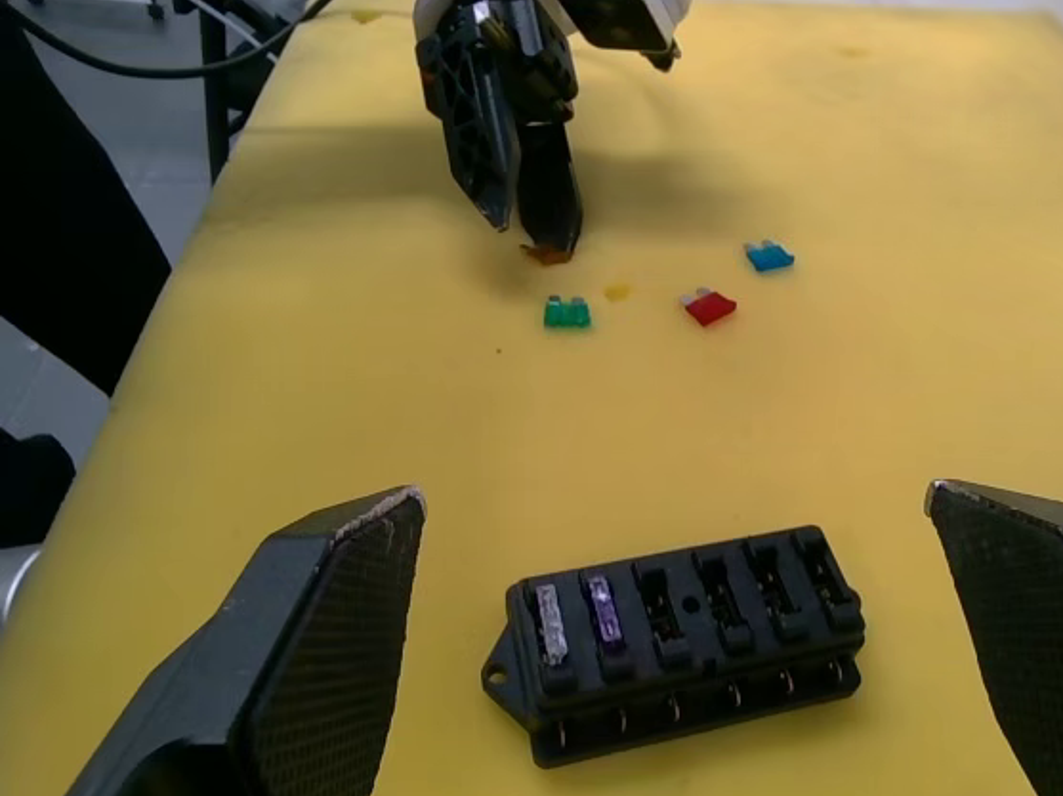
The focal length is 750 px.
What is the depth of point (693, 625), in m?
0.20
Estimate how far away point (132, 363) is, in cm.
29.4
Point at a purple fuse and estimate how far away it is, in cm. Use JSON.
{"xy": [600, 590], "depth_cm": 20.7}
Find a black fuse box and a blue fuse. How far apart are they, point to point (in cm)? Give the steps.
Black fuse box: pixel (621, 655), depth ~ 19.6 cm
Blue fuse: pixel (770, 256), depth ~ 34.3 cm
Difference across the image ~ 15.9 cm
Depth difference = 34.3 - 19.6 = 14.7 cm
Straight-line distance = sqrt(difference across the image**2 + depth difference**2) = sqrt(15.9**2 + 14.7**2) = 21.7 cm
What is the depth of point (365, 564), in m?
0.08
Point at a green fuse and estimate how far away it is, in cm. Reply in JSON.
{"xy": [562, 314], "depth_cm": 30.8}
